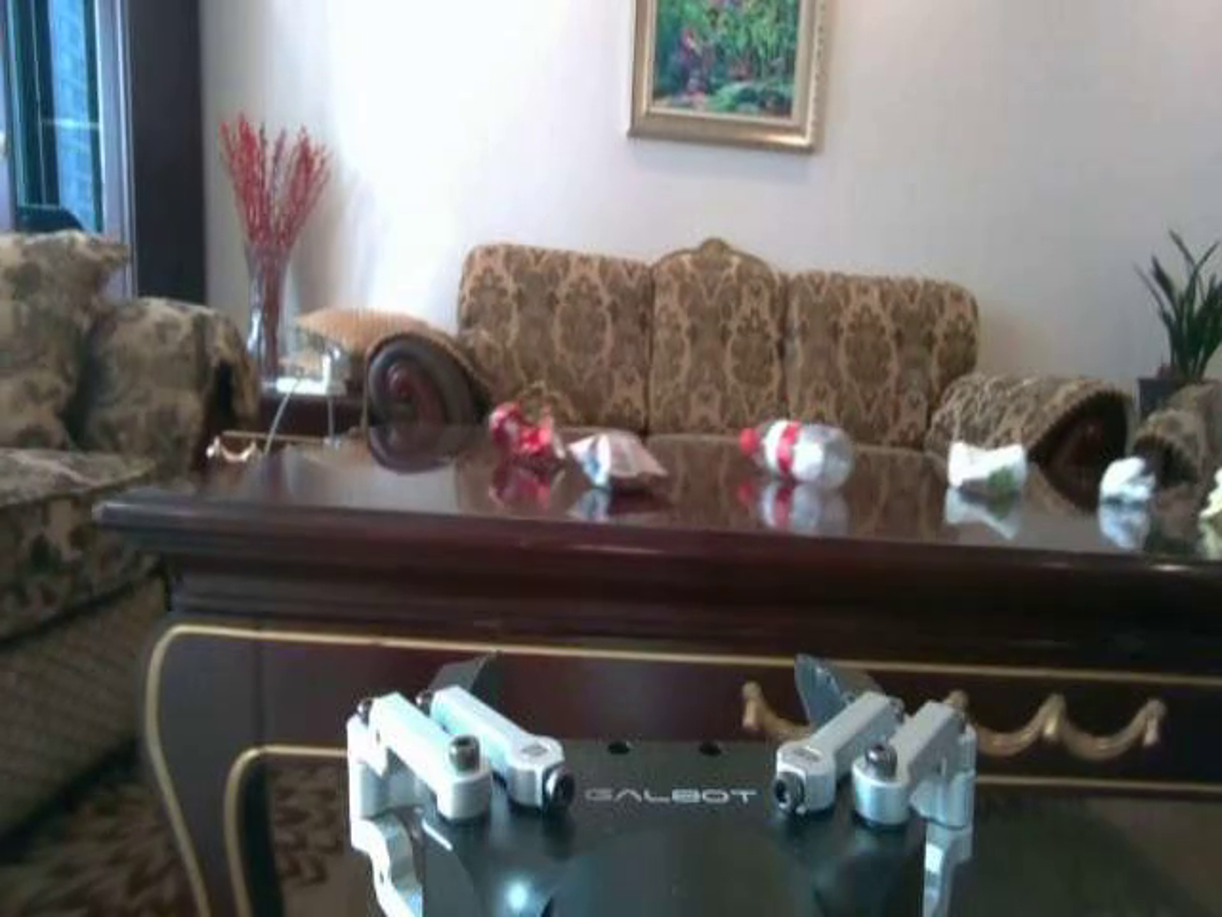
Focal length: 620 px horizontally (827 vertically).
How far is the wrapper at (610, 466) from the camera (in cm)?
71.0
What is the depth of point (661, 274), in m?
2.426
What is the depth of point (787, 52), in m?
2.594
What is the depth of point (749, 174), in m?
2.640
